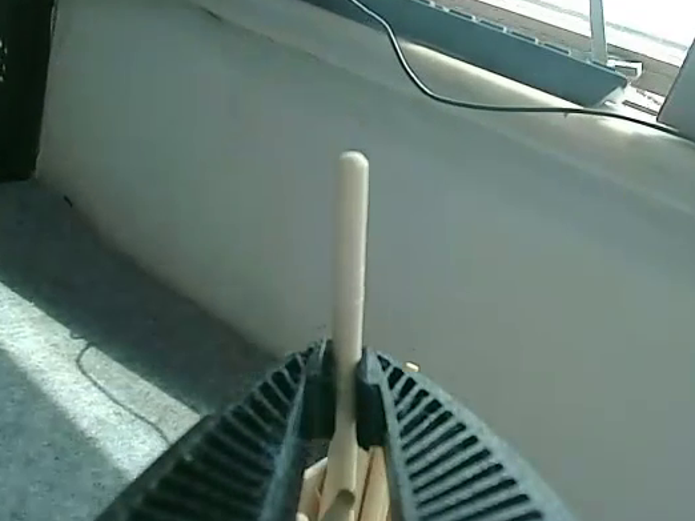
Looking at this photo, would you say pixel (59, 308) is nearer to the camera than pixel (615, 380)?
no
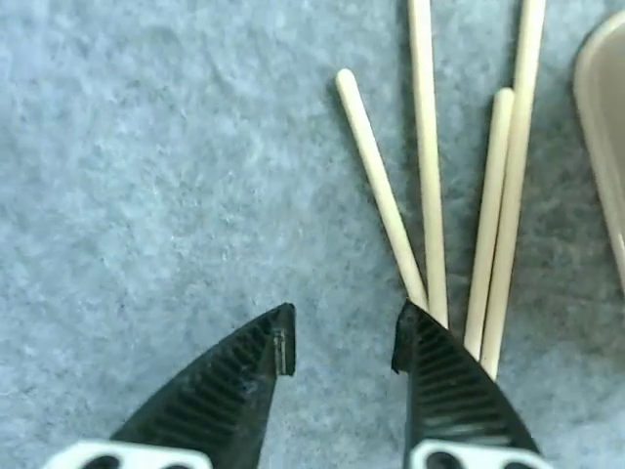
Looking at this photo, would you say pixel (377, 83) is nearer to the camera than pixel (395, 405)?
yes
